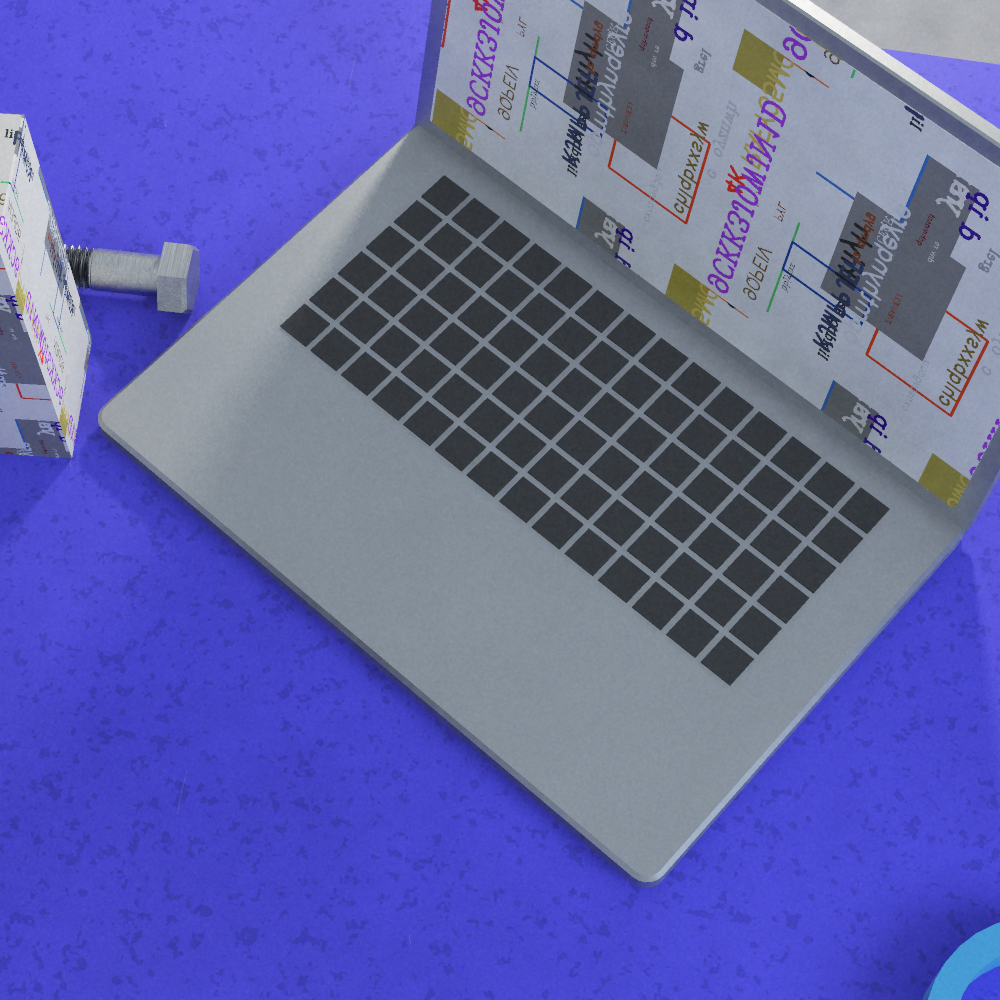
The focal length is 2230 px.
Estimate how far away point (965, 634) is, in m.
0.965
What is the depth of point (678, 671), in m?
0.943
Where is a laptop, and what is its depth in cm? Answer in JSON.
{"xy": [613, 392], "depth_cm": 100.3}
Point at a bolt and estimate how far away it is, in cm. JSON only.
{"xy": [141, 273], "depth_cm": 101.4}
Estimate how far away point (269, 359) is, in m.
1.009
